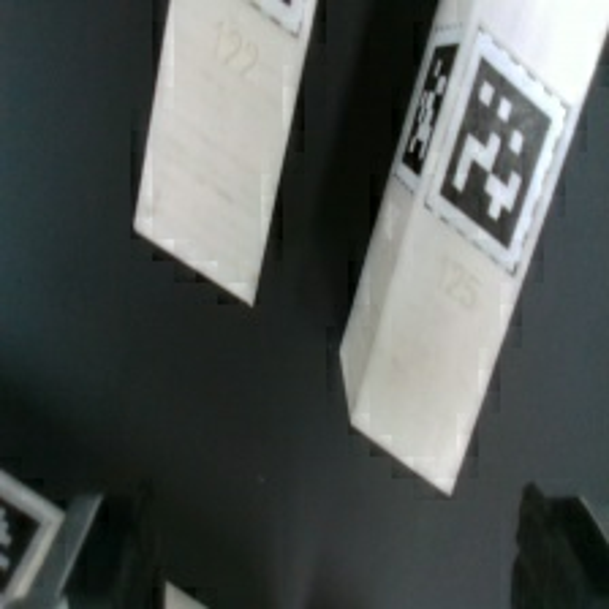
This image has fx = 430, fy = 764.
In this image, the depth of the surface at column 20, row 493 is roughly 5.5in.
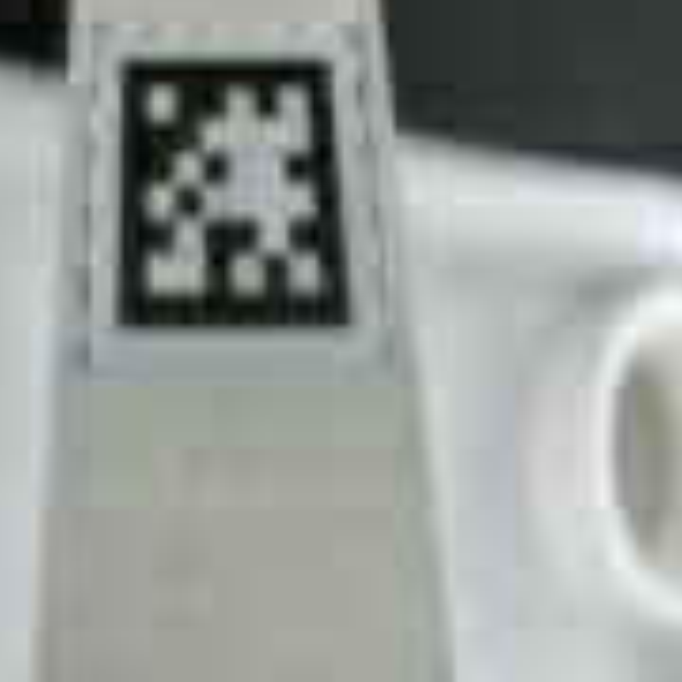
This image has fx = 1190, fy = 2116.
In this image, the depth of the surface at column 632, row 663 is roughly 9.4in.
